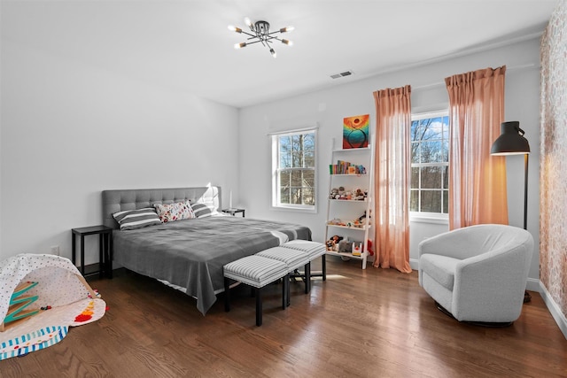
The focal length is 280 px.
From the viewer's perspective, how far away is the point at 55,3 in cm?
236

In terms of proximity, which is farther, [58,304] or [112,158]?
[112,158]

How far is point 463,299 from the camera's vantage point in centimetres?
222

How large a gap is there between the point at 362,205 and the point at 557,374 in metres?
2.65

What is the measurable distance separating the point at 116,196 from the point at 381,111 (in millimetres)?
3758

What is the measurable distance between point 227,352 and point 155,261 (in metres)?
1.25

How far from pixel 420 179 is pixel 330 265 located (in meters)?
1.71

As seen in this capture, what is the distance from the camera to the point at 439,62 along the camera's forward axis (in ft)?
11.4

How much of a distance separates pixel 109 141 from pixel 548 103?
4993mm

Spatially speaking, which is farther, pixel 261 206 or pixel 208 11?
pixel 261 206

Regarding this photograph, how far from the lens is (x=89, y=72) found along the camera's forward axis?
356 cm

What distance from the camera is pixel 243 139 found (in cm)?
560

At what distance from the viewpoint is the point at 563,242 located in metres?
2.24

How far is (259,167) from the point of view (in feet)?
17.7

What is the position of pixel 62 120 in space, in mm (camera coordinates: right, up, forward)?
(-2651, 818, 3340)

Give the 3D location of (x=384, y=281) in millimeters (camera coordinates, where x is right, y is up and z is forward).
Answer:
(1196, -1096, 3312)

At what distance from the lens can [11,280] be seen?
221 cm

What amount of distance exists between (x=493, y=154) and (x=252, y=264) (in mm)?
2553

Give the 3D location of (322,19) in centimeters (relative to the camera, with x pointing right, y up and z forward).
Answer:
(37, 157, 259)

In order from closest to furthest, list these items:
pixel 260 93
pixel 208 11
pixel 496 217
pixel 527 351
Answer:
pixel 527 351
pixel 208 11
pixel 496 217
pixel 260 93

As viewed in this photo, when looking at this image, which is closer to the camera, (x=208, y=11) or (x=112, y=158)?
(x=208, y=11)

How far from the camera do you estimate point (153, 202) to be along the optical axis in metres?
4.17

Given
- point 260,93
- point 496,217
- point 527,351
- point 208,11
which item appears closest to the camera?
point 527,351
